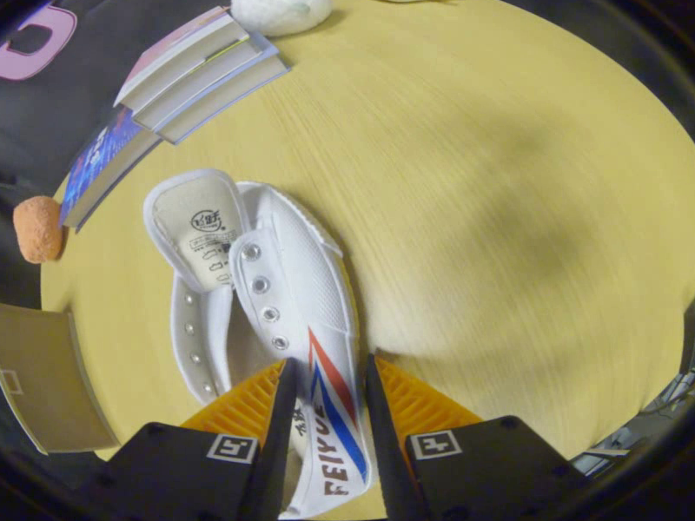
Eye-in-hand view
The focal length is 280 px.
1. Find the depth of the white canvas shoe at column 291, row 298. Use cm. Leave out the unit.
14.7
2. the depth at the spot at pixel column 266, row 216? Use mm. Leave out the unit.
156
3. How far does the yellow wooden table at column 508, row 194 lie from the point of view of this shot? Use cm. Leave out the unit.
16.8
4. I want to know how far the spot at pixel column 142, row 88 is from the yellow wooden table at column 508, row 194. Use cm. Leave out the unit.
35.9
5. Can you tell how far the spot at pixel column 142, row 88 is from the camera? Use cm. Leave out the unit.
18.3
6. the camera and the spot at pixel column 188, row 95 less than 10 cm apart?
No
